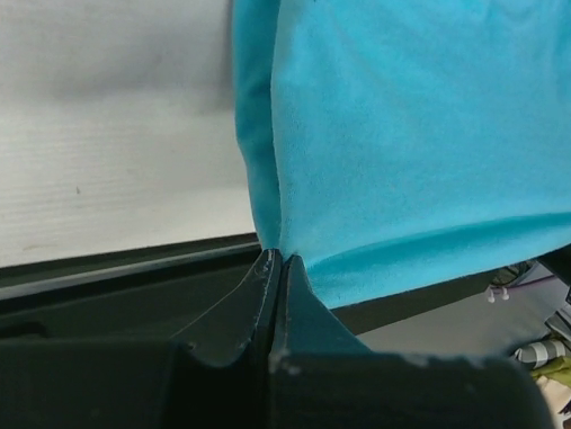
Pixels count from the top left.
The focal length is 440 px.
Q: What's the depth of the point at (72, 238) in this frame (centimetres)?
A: 22.7 cm
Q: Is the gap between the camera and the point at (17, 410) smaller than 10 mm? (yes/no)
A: No
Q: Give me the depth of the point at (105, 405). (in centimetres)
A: 3.1 cm
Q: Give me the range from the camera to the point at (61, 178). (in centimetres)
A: 20.5 cm
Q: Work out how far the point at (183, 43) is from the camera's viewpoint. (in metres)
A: 0.192 m
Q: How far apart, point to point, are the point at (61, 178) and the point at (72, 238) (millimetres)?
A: 36 mm
